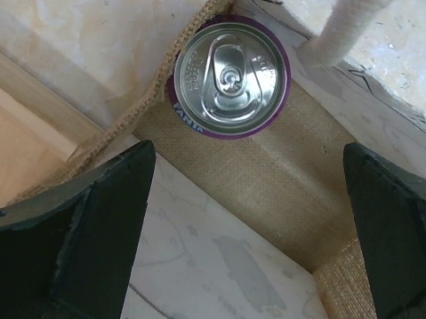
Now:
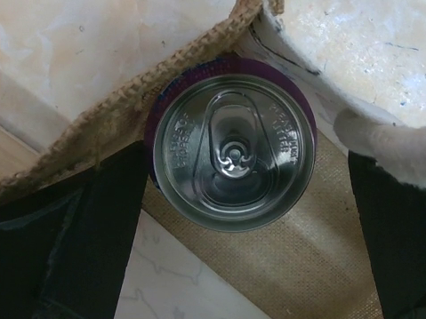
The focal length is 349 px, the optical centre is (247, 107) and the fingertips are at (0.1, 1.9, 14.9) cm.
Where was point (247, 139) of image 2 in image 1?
[239, 68]
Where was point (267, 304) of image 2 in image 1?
[261, 228]
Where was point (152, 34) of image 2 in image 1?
[164, 8]
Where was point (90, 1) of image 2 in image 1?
out of view
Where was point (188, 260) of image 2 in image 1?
[197, 193]
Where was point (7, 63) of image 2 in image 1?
[45, 30]
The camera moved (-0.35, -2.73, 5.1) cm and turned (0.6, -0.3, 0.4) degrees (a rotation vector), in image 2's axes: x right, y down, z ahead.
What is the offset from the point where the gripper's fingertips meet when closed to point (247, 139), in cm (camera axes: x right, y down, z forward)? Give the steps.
In image 1: (239, 68)
Lens distortion: small
With the camera's turn undone = (239, 68) rotated by (-0.6, 0.3, -0.4) degrees = (241, 72)
Shift in y = 72 − 139 = -67 px
Pixels from centre = 72 − 107 = -35 px
Depth = (focal length × move down − pixels from centre × move ahead) / shift = (349 × (-2.73) − (-35) × 5.1) / (-67) = (-952.77 − (-178.5)) / (-67) = -774.27 / (-67) = 11.6 cm
Right of the camera = (x − centre x) × depth / focal length = (247 − 247) × 11.6 / 349 = 0.0 cm
Down from the camera = (y − centre y) × depth / focal length = (139 − 107) × 11.6 / 349 = 1.1 cm
From the fingertips = (right, down, depth) − fingertips = (0.0, 1.1, 11.6) − (0.1, 1.9, 14.9) = (-0.1, -0.8, -3.3) cm
Would closing now pinch that exact spot? no
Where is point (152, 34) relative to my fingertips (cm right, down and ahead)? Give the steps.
In image 1: (164, 8)
Lens distortion: small
With the camera's turn undone = (164, 8) rotated by (-0.6, 0.3, -0.4) degrees = (165, 13)
Shift in y = 13 − 34 = -21 px
Pixels from centre = 13 − 107 = -94 px
Depth = (focal length × move down − pixels from centre × move ahead) / shift = (349 × (-2.73) − (-94) × 5.1) / (-21) = (-952.77 − (-479.4)) / (-21) = -473.37 / (-21) = 22.5 cm
Right of the camera = (x − centre x) × depth / focal length = (152 − 247) × 22.5 / 349 = -6.1 cm
Down from the camera = (y − centre y) × depth / focal length = (34 − 107) × 22.5 / 349 = -4.7 cm
From the fingertips = (right, down, depth) − fingertips = (-6.1, -4.7, 22.5) − (0.1, 1.9, 14.9) = (-6.2, -6.6, 7.6) cm
Would closing now pinch that exact spot? no
